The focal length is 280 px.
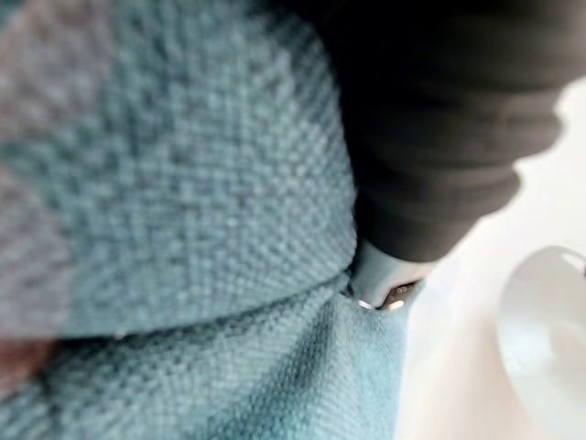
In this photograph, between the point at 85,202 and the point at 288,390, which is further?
the point at 288,390

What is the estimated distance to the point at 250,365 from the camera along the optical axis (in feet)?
0.224

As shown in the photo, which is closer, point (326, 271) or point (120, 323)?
point (120, 323)

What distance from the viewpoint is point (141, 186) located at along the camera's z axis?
0.045 meters

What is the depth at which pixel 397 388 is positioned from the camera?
0.104 m

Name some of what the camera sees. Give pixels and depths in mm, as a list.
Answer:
- dark hand cover [439,120]: 55 mm
- blue knit [183,183]: 48 mm

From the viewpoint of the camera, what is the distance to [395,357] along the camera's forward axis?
0.101 m

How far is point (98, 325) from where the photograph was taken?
4.9 centimetres

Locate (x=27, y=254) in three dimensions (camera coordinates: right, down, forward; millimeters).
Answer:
(-41, 4, 41)

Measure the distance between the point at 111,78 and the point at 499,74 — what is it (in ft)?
0.209

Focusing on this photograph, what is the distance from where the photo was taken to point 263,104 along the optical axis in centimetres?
5.1

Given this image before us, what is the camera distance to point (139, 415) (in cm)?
5.4

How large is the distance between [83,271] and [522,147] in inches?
3.35

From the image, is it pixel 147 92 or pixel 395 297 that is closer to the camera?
pixel 147 92

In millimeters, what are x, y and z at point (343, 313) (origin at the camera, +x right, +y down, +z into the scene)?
(13, 26, 83)

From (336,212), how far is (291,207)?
0.014 m

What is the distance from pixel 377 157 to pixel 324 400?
0.218 ft

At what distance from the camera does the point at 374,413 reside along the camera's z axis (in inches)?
3.69
